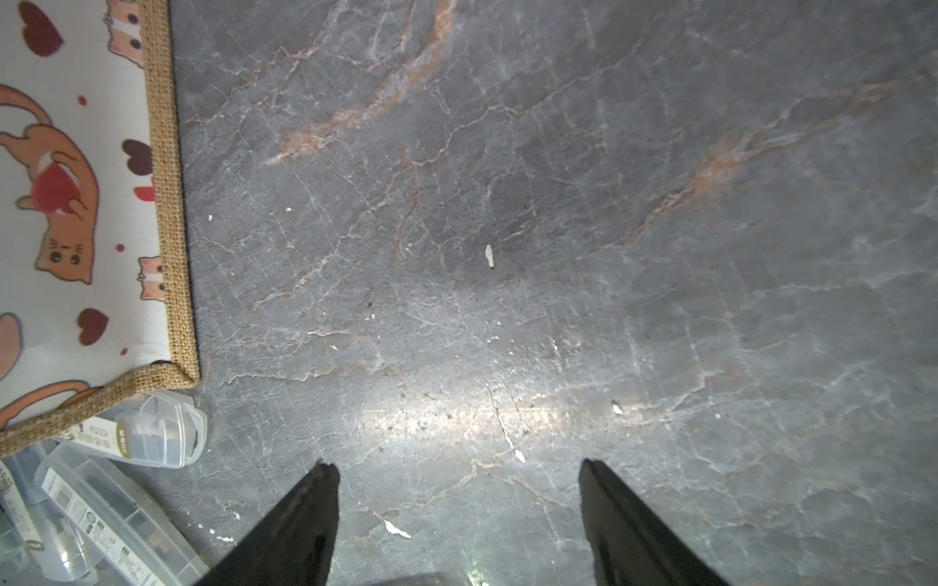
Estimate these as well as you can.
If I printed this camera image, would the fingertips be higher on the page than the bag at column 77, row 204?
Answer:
No.
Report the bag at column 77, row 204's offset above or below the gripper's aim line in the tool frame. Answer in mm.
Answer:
Move the gripper 57 mm up.
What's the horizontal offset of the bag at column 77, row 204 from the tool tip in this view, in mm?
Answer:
161 mm to the left, approximately.
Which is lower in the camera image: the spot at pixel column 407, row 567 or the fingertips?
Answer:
The spot at pixel column 407, row 567 is lower in the camera image.
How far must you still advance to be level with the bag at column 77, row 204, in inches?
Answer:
Close to 2.9 in.
